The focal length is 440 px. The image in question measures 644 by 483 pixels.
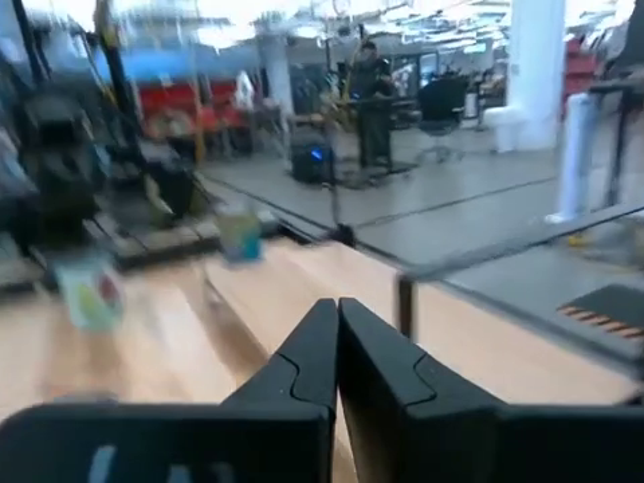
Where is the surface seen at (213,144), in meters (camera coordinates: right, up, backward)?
(-1.089, 0.974, -4.357)

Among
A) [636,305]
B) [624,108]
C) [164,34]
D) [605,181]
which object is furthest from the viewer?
[164,34]

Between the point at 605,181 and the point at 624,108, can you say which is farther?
the point at 605,181

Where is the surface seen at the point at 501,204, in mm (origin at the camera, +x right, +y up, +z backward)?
(1519, 313, -3828)

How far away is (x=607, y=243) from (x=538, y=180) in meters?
1.495

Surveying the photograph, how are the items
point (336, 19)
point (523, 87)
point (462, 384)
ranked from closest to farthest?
point (462, 384) < point (336, 19) < point (523, 87)

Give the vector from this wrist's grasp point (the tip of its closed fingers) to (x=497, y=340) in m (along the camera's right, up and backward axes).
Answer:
(0.146, -0.065, -0.276)

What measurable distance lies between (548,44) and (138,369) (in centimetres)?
520.4

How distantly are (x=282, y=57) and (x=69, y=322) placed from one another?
165.38 inches

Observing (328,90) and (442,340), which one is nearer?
(442,340)

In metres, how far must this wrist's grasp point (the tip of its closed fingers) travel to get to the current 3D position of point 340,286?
0.405

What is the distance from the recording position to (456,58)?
473.8cm

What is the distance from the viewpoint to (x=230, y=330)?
519mm

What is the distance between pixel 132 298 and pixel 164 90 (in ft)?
12.968

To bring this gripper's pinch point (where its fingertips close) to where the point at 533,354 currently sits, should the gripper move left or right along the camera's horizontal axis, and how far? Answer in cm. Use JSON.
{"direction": "right", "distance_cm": 16.7}

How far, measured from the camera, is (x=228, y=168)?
175.57 inches

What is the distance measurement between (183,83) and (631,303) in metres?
3.854

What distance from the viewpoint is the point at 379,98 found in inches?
184.32

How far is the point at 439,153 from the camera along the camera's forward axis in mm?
5146

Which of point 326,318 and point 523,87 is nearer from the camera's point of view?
point 326,318

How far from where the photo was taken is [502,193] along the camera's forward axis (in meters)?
4.077

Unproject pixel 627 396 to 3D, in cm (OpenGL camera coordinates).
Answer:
(21.1, -10.8, -31.3)

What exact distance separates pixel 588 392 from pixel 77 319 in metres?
0.554

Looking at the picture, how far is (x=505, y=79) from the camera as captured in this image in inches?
190.87

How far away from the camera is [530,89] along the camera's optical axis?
477.5cm

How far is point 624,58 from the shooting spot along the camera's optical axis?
9.139ft

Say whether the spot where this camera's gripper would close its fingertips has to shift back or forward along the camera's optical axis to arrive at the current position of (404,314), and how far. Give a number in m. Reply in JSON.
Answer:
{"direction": "forward", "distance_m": 0.080}
